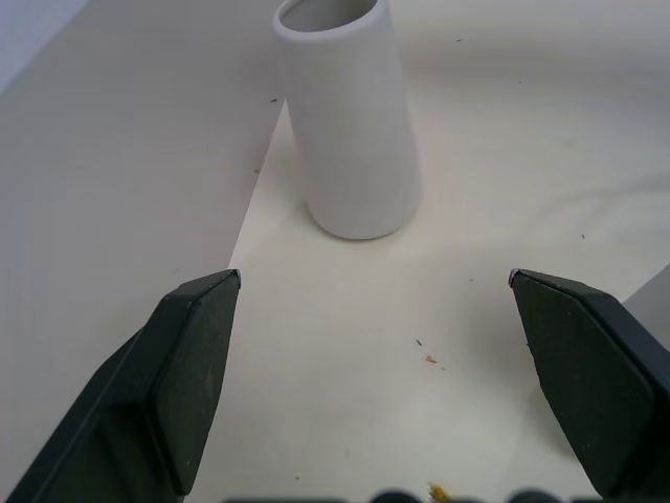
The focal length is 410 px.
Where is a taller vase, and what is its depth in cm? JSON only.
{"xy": [340, 68], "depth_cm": 19.1}
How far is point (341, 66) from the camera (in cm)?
19.0
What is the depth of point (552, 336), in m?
0.085
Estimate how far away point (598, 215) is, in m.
0.264
